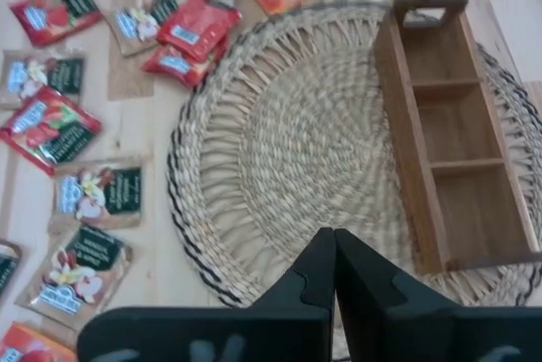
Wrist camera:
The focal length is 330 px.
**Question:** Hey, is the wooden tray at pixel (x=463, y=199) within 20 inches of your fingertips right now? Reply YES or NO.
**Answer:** YES

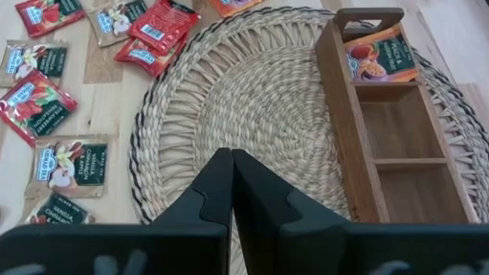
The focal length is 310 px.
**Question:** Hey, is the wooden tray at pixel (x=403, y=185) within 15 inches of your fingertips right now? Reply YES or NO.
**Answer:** YES

